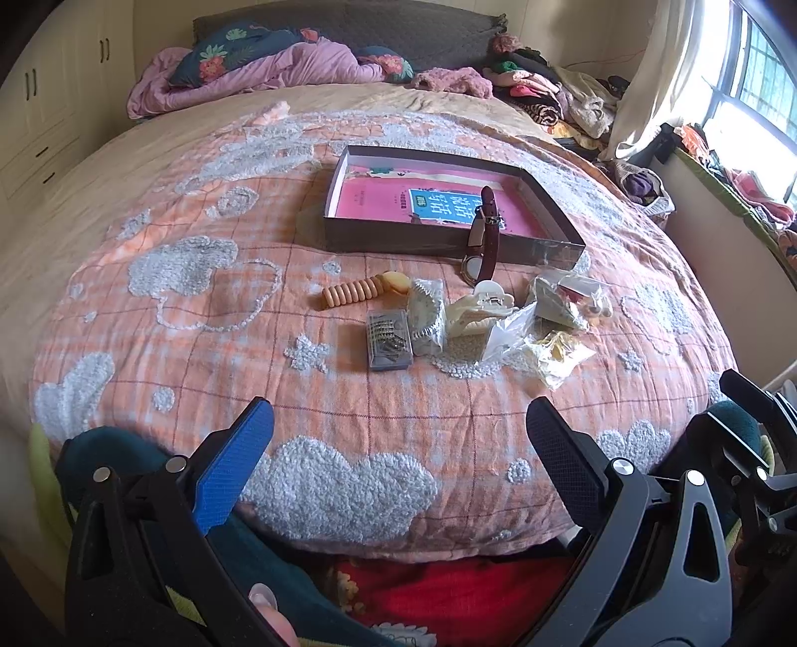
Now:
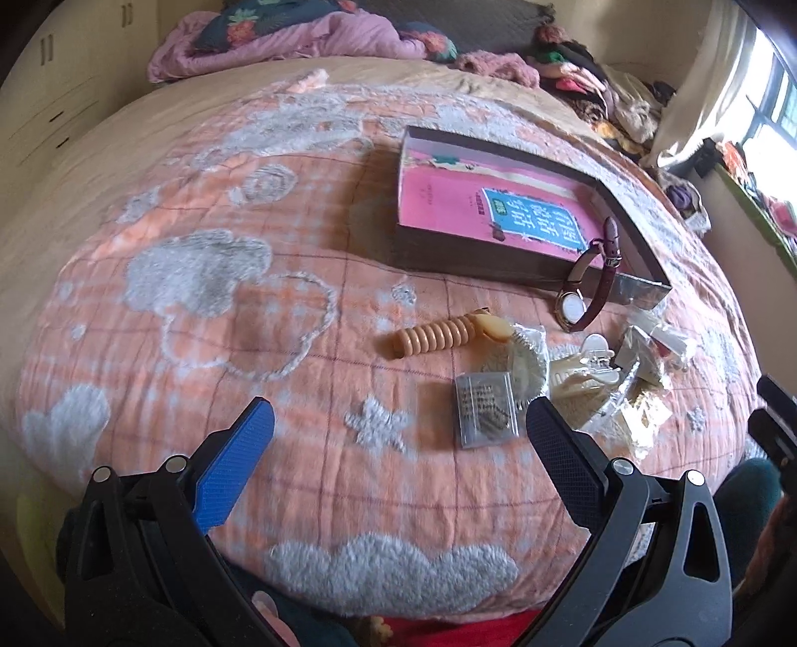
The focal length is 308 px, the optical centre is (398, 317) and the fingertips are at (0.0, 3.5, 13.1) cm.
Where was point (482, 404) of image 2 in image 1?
[383, 332]
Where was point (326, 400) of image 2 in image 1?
[271, 339]
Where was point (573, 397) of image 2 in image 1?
[478, 335]
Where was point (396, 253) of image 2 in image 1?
[329, 241]
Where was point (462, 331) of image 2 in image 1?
[371, 286]
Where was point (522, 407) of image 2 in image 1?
[418, 336]
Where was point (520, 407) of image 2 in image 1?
[416, 336]
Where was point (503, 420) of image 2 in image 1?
[400, 343]
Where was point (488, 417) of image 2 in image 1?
[388, 342]
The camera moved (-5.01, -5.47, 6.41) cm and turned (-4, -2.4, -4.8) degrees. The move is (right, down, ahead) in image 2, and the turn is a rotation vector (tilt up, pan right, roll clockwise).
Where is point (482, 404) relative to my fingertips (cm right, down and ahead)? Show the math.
Match in image 1: (383, 332)
Lens distortion: small
With the camera's turn undone = (383, 332) rotated by (4, 2.4, 4.8) degrees = (396, 310)
Parallax in y = 310 − 404 = -94 px
Pixels from centre = 310 − 317 = -7 px
Depth = (focal length × move down − pixels from centre × move ahead) / parallax = (308 × (-5.47) − (-7) × 6.41) / (-94) = (-1684.76 − (-44.87)) / (-94) = -1639.89 / (-94) = 17.4 cm
Right of the camera ≈ 5.1 cm
Down from the camera ≈ 5.2 cm
From the fingertips = (right, down, depth) − fingertips = (5.1, 5.2, 17.4) − (0.0, 3.5, 13.1) = (5.1, 1.7, 4.3) cm
Between the fingers? no
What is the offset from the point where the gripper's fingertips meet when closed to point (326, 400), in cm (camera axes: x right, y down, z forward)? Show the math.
Match in image 1: (271, 339)
Lens distortion: small
With the camera's turn undone = (271, 339) rotated by (4, 2.4, 4.8) degrees = (286, 307)
Parallax in y = 307 − 400 = -93 px
Pixels from centre = 307 − 317 = -10 px
Depth = (focal length × move down − pixels from centre × move ahead) / parallax = (308 × (-5.47) − (-10) × 6.41) / (-93) = (-1684.76 − (-64.1)) / (-93) = -1620.66 / (-93) = 17.4 cm
Right of the camera ≈ -4.2 cm
Down from the camera ≈ 4.9 cm
From the fingertips = (right, down, depth) − fingertips = (-4.2, 4.9, 17.4) − (0.0, 3.5, 13.1) = (-4.2, 1.4, 4.3) cm
Between the fingers? no
